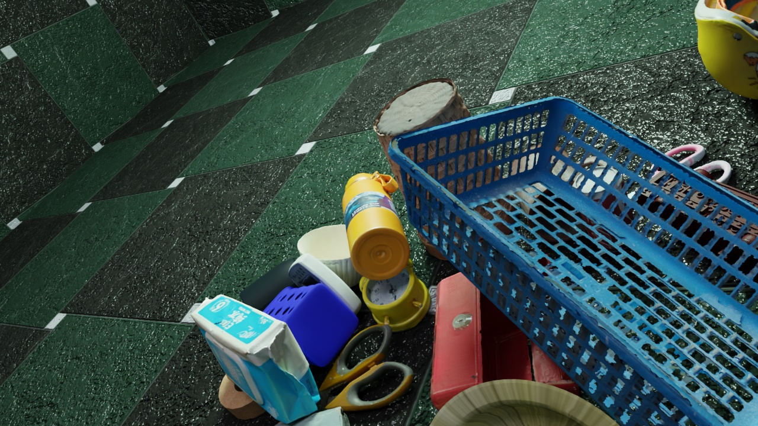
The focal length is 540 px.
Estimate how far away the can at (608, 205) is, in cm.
62.7
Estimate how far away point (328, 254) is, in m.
0.79
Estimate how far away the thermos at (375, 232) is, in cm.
77.8
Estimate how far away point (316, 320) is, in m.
0.67
